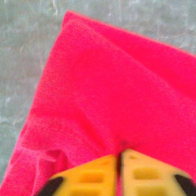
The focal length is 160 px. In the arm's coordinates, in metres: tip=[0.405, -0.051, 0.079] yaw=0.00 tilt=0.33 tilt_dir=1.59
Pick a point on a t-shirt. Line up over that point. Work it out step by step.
T-shirt: pixel (131, 81)
Going straight down, the gripper lands at: (119, 131)
Gap right in the picture ≈ 0.011 m
Gap up in the picture ≈ 0.043 m
Picture right, in the arm's axes = (cos(yaw), sin(yaw)) = (cos(0.00), sin(0.00)) = (1.000, 0.000)
Picture up, in the arm's axes = (-sin(yaw), cos(yaw)) = (0.000, 1.000)
Move = gap right × picture right + gap up × picture up = 0.011 × (1.000, 0.000) + 0.043 × (0.000, 1.000) = (0.011, 0.043) m
Goal = tip + move = (0.405, -0.051) + (0.011, 0.043) = (0.416, -0.008) m
Distance to move = √(0.011² + 0.043²) = 0.044 m
Lined up before the move (within 0.02 m)? 0.044 ≥ 0.02, so no
